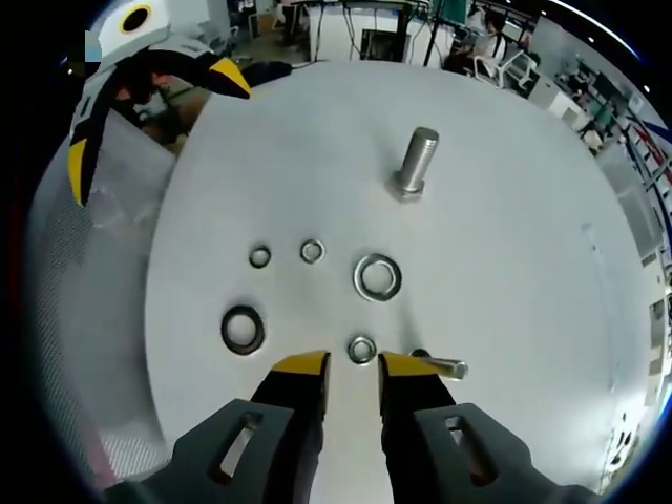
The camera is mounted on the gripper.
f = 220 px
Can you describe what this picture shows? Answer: A wide-angle view of a pale table in a busy indoor workspace, with bolts and ring-shaped metal parts laid out on it and yellow-tipped gripper fingers at the edge.
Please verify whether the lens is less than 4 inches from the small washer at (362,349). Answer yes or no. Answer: No.
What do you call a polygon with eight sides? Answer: An octagon
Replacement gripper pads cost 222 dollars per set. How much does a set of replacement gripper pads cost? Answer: A set costs 222 dollars.
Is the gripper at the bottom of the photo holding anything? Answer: No, its fingers are open and empty.
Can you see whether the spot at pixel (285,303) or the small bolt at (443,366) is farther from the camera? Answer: spot at pixel (285,303)
